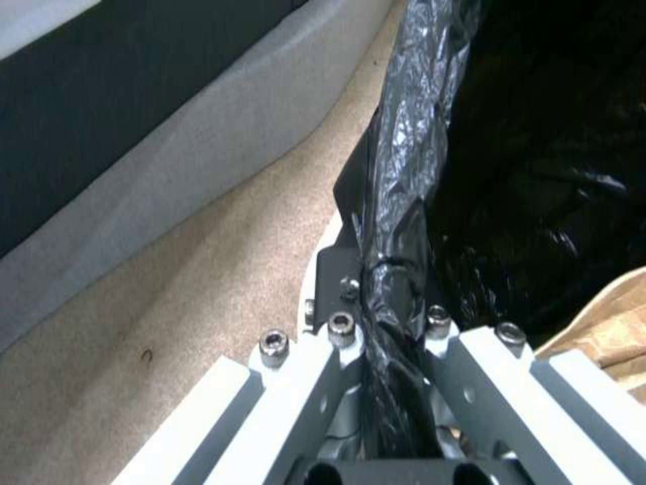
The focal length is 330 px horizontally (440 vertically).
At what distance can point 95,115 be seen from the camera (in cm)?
32.1

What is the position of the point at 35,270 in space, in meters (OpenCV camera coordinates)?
(-0.378, 0.020, 0.419)

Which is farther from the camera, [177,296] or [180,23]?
[177,296]

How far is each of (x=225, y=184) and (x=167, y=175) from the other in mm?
110

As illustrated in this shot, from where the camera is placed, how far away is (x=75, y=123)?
1.005 ft

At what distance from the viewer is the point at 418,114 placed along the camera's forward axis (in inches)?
4.17

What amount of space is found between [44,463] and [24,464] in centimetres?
2.4

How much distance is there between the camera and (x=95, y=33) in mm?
288

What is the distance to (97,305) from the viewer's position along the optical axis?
1.583ft

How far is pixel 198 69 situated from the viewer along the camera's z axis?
407 mm

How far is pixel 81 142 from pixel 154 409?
25.8cm

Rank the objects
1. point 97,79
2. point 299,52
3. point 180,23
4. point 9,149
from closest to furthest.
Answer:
point 9,149
point 97,79
point 180,23
point 299,52

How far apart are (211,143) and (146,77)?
0.148 metres

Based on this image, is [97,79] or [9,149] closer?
[9,149]

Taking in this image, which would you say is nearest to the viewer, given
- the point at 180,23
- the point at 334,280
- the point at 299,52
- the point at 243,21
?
the point at 334,280

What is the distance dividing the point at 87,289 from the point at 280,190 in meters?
0.327

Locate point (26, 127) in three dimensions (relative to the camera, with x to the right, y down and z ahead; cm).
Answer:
(-25.3, -7.9, 27.2)

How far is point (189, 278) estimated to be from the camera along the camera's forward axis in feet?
1.660

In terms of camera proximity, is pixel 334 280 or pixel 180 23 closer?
pixel 334 280

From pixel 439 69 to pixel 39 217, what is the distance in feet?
1.257

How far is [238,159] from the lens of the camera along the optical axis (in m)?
0.552

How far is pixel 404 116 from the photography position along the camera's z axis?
0.347 feet

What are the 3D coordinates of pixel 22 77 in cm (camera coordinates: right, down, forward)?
(-24.0, -10.4, 25.4)
